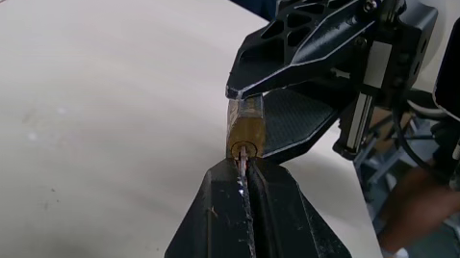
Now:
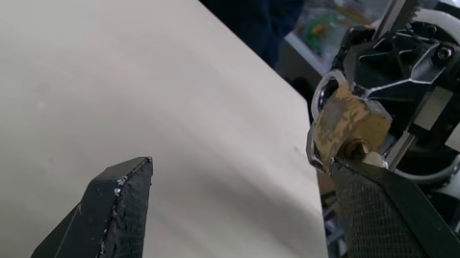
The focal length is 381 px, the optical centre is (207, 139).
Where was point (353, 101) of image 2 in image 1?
moved
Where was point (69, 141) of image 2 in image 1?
[69, 164]
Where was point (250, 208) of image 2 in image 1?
hidden
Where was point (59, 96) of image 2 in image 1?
[50, 119]
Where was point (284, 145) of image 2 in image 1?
hidden
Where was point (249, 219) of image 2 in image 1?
hidden
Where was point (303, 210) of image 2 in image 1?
[333, 165]
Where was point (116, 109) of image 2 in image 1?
[113, 115]
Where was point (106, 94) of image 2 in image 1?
[99, 103]
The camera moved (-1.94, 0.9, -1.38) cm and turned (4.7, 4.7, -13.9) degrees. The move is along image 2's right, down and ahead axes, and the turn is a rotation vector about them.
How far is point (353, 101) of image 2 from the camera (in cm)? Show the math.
Match in image 1: it moved, so can't triangulate
Depth by eye ~ 10.8 cm
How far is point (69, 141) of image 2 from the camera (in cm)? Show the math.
Match in image 1: (69, 164)
Lens distortion: small
With the camera's turn undone = (69, 164) rotated by (-4.7, -4.7, 13.9) degrees = (26, 157)
Shift in x = 26 - 69 = -43 px
Pixels from centre = 26 - 207 = -181 px
Depth = (focal length * move right - pixels from centre * move ahead) / shift = (381 * (-1.94) - (-181) * (-1.38)) / (-43) = (-739.14 - 249.78) / (-43) = -988.92 / (-43) = 23.0 cm
